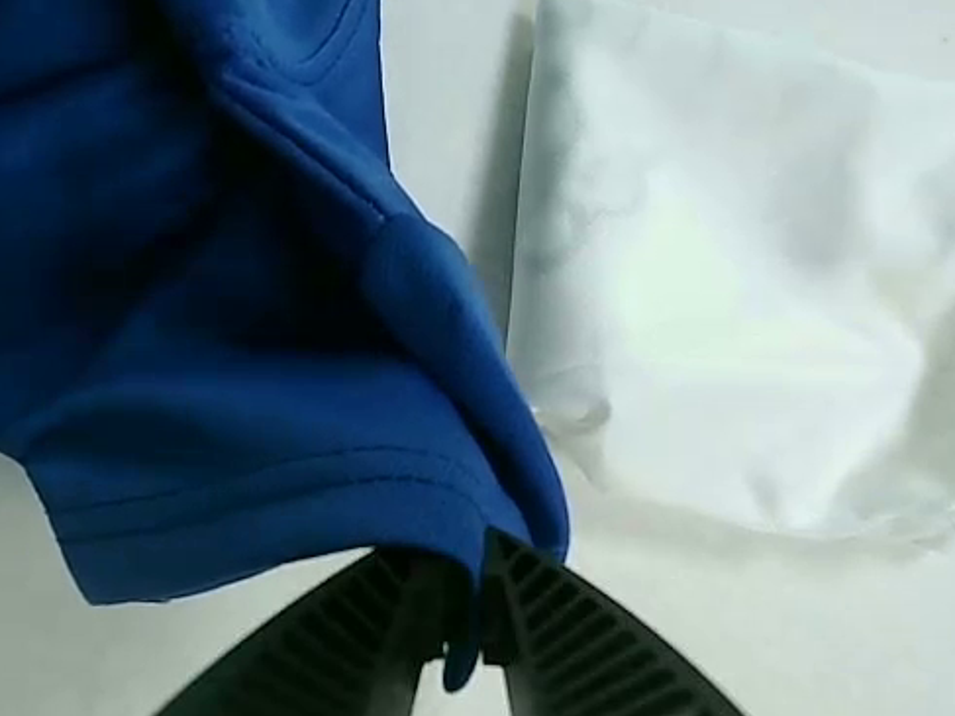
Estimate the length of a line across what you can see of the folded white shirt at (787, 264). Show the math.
Physical size ≈ 13.4 cm
Endpoints: (760, 531), (810, 47)
Apparent size = √((810 − 760)² + (531 − 47)²) = 487 px
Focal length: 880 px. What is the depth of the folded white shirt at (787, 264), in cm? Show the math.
Depth = focal length × physical size ÷ apparent size = 880 × 13.4 ÷ 487 = 24.2 cm
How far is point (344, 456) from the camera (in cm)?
13.5
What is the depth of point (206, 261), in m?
0.181
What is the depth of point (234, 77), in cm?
17.0
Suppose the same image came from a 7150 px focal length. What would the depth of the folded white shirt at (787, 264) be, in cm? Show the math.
Depth = focal length × physical size ÷ apparent size = 7150 × 13.4 ÷ 487 = 196.7 cm
